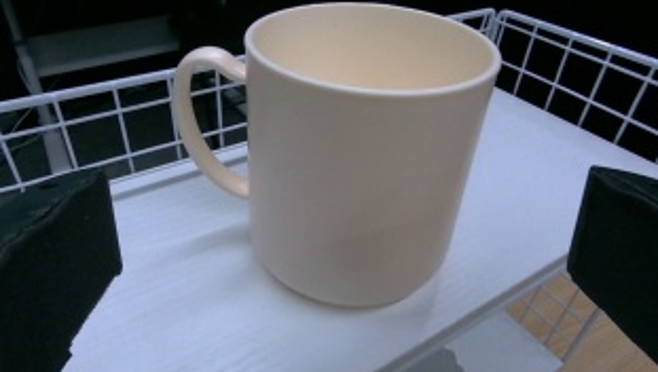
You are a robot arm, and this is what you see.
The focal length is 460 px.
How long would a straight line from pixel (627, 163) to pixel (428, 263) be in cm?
17.0 cm

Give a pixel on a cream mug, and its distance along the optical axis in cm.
(369, 151), 12.8 cm

